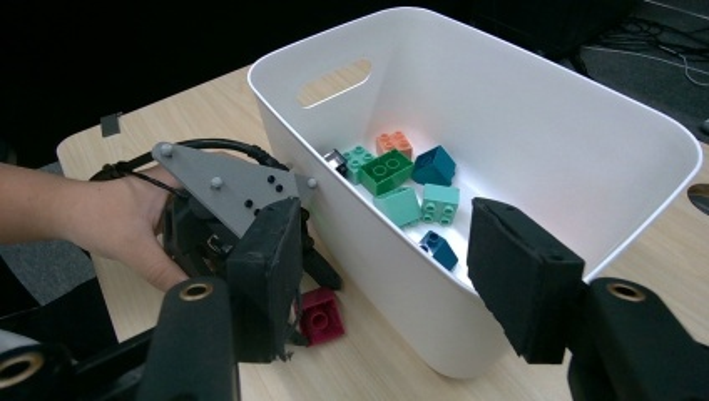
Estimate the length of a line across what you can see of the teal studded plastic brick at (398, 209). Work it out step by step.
Real span ≈ 3.4 cm
Opposite edges: (392, 191), (404, 226)
Apparent span = √((404 − 392)² + (226 − 191)²) = 37 px
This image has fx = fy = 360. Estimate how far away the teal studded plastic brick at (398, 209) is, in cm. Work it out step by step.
Distance = focal length × real span / apparent span = 360 × 3.4 / 37 = 33.1 cm
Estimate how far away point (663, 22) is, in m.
1.868
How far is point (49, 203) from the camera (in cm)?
24.6
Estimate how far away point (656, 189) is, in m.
0.218
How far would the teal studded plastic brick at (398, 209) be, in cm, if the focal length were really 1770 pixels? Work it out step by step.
Distance = focal length × real span / apparent span = 1770 × 3.4 / 37 = 162.6 cm
